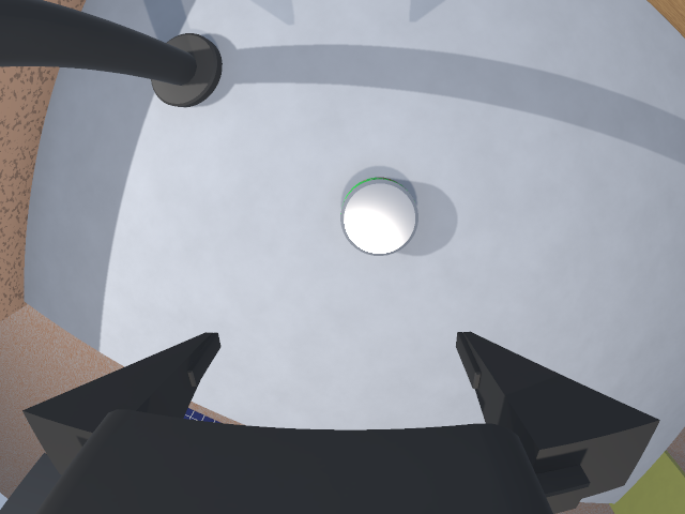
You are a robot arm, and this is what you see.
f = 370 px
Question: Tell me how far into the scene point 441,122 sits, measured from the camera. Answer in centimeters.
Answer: About 39.4 centimeters

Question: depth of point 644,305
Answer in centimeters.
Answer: About 44.7 centimeters

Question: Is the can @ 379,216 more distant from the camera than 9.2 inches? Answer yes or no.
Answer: Yes

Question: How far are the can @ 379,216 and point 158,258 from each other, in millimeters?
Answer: About 297 millimeters

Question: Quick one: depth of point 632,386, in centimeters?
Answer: About 49.4 centimeters

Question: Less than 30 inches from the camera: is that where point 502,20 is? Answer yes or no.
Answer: Yes

